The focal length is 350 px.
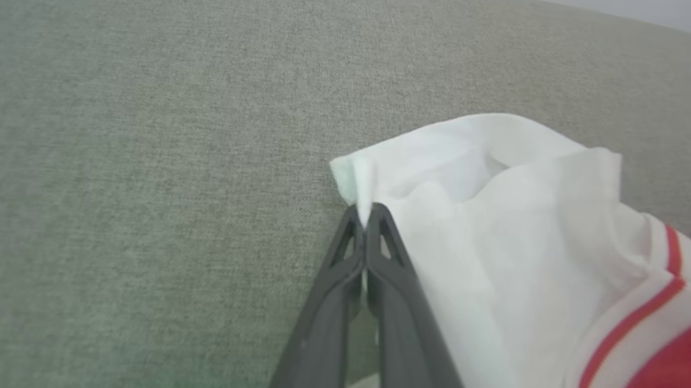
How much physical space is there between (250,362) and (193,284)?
0.093 feet

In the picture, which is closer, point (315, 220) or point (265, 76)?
point (315, 220)

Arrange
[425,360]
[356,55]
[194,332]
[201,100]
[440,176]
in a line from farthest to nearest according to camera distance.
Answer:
[356,55]
[201,100]
[440,176]
[194,332]
[425,360]

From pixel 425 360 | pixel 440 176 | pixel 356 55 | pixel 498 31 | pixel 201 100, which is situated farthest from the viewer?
pixel 498 31

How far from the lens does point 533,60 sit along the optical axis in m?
0.196

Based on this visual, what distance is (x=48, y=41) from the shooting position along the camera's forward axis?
148 mm

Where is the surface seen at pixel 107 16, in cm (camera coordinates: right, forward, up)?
(-11.0, 16.3, 8.2)

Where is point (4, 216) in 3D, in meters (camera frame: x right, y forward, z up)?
(-0.104, 0.105, -0.007)

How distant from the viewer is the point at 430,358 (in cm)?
6.1

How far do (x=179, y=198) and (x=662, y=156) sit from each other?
22.5 cm

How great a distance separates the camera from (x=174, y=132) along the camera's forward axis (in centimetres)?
12.9

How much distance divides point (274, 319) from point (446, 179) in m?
0.070

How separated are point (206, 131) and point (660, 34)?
14.26 inches

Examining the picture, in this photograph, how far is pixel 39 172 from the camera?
4.49 inches

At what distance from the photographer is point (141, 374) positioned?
0.089 meters

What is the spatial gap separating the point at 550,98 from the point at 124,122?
0.195 meters

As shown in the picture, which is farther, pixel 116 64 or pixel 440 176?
pixel 116 64

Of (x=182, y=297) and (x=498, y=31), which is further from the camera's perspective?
(x=498, y=31)

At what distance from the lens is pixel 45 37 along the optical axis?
0.150 meters

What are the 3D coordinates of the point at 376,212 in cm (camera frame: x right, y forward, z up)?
(0.9, 9.6, -0.5)

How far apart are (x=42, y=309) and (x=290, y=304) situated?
0.067 m

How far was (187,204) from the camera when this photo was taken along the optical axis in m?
0.115

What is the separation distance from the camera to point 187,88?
0.467 feet
